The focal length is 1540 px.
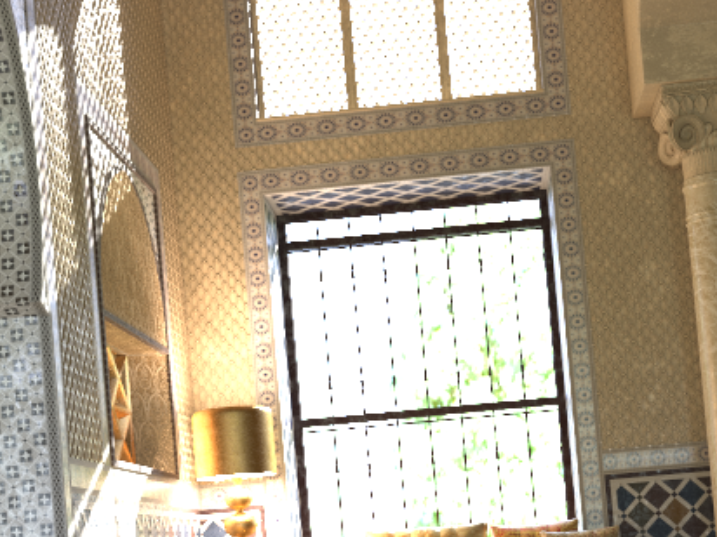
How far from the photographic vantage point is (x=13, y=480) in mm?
9977

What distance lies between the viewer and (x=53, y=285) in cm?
1043

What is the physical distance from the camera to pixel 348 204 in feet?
52.7

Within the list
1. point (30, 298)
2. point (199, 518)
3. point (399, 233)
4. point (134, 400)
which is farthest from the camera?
point (399, 233)

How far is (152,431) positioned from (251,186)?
2.93 meters

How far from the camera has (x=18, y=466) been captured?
32.8ft

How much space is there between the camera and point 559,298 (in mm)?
15345

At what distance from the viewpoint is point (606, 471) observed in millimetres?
14588

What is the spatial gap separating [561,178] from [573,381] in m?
1.98

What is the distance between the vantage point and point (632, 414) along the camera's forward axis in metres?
14.7

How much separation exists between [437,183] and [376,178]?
64cm

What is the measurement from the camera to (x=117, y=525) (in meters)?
11.4

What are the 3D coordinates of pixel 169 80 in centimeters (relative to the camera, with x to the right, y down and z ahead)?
(-186, -182, 1564)

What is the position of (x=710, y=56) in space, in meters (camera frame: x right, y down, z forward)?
(3.14, -1.87, 14.09)

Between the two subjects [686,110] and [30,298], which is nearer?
[30,298]

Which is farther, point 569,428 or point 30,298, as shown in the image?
point 569,428

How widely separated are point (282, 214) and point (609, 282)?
354cm

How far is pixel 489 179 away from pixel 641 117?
5.17 ft

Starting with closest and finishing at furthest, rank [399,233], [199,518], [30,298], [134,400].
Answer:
[30,298], [134,400], [199,518], [399,233]

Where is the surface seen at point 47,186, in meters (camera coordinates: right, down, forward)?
(-2.09, -0.54, 10.61)

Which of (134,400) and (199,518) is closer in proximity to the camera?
(134,400)

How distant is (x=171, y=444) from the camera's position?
13839mm

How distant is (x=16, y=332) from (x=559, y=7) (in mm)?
7347
